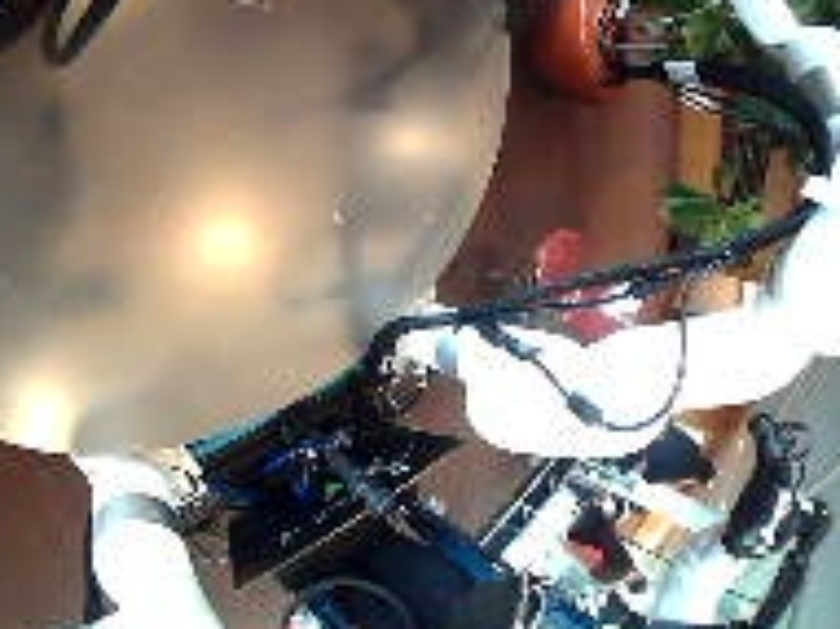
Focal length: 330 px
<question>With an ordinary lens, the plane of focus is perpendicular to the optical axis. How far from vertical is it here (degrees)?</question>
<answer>46 degrees</answer>
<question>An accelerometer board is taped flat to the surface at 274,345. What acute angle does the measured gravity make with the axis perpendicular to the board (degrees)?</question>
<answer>0 degrees</answer>
